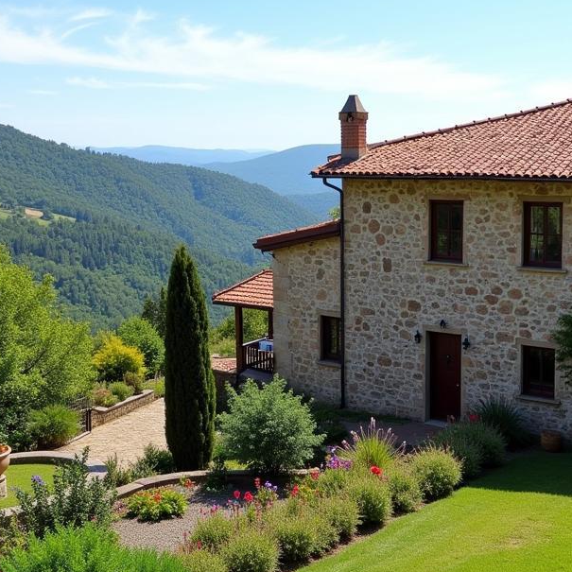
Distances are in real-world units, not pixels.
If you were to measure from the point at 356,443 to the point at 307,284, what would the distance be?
24.2 ft

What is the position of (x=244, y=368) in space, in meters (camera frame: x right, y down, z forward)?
(-1.30, 2.54, 23.59)

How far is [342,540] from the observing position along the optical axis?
1130 centimetres

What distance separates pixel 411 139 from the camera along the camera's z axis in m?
20.7

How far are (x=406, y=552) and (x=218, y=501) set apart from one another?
3989mm

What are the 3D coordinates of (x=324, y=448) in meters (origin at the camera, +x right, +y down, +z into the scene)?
(0.74, 3.17, 15.03)

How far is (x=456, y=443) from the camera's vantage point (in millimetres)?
14795

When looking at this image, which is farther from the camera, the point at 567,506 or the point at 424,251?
the point at 424,251

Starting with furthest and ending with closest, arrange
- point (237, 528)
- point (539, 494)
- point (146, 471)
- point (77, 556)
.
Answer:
point (146, 471) > point (539, 494) > point (237, 528) > point (77, 556)

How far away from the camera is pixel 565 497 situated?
12.6 meters

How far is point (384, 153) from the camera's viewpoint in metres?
20.1

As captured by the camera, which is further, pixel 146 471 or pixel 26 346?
pixel 26 346

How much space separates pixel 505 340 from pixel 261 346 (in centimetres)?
870

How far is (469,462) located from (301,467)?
309cm

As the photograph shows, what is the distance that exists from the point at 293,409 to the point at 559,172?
7.38 meters

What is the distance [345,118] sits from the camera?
2121 cm

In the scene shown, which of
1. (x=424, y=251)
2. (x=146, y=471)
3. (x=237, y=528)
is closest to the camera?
(x=237, y=528)

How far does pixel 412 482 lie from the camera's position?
1269 centimetres

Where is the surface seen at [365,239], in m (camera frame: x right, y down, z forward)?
(1.99, -1.18, 19.51)

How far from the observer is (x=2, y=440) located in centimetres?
1886

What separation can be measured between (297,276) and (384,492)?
31.6 feet

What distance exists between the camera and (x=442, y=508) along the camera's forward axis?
40.9 feet
